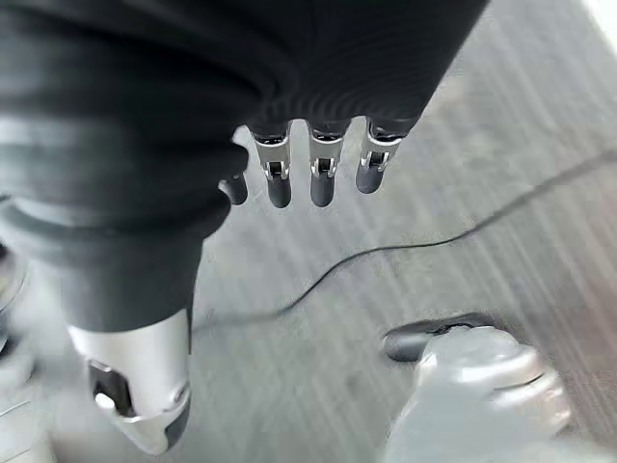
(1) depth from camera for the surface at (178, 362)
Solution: Estimated at 8 cm.
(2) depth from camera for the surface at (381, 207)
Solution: Estimated at 65 cm.
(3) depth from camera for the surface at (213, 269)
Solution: Estimated at 75 cm.
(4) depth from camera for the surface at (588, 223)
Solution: Estimated at 56 cm.
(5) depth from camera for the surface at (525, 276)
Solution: Estimated at 57 cm.
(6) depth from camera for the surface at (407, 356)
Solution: Estimated at 62 cm.
